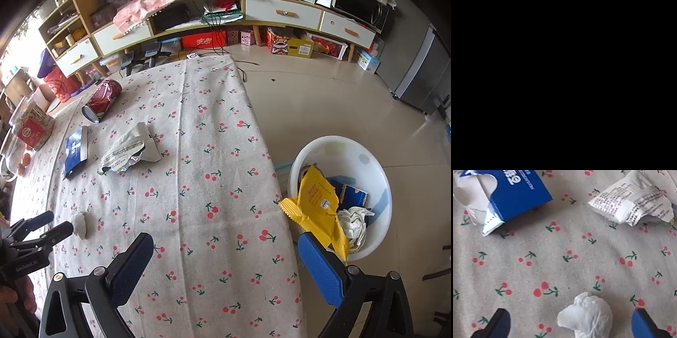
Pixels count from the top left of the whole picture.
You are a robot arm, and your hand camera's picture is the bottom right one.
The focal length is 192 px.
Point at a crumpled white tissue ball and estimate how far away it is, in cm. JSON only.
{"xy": [586, 321], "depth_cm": 12.4}
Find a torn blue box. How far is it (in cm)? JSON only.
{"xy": [508, 185], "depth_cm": 15.1}
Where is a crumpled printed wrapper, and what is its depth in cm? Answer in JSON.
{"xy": [632, 201], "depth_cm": 16.2}
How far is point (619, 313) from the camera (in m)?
0.150
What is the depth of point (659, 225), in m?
0.190
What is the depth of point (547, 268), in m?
0.152
